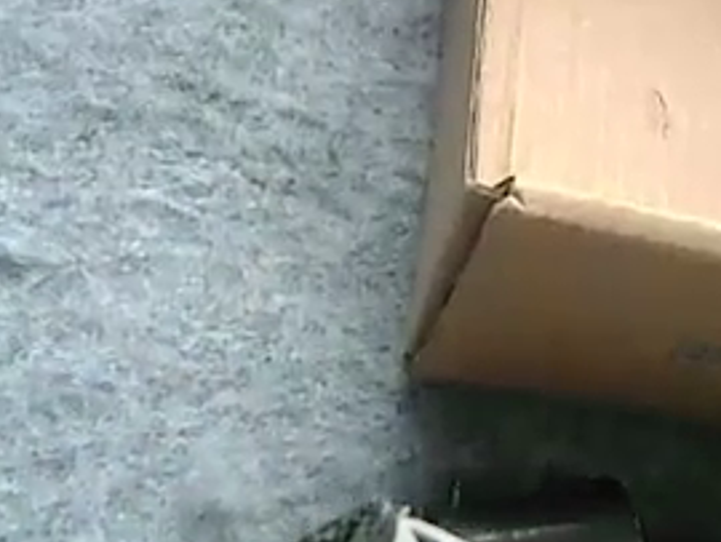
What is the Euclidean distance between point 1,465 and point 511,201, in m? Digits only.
0.083
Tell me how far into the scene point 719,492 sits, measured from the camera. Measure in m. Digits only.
0.180
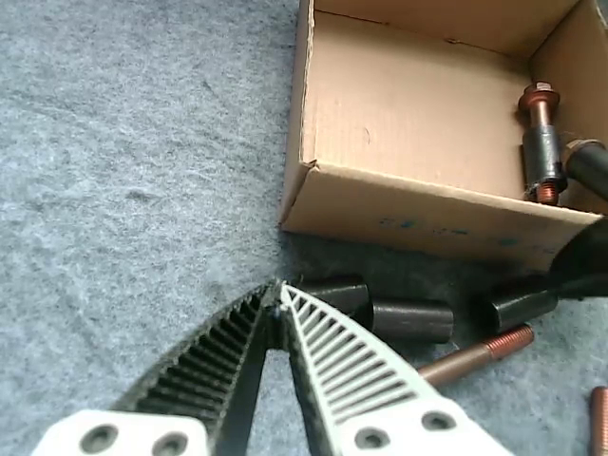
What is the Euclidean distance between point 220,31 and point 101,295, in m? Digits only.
0.150
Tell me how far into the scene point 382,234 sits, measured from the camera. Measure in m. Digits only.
0.177
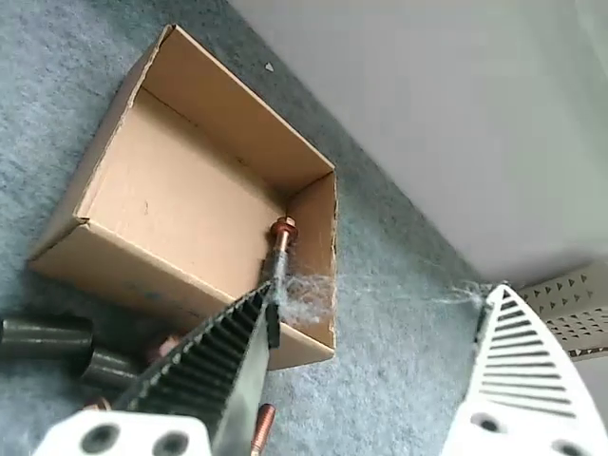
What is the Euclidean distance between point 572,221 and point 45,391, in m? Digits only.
0.589
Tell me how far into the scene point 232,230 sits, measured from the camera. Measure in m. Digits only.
0.288
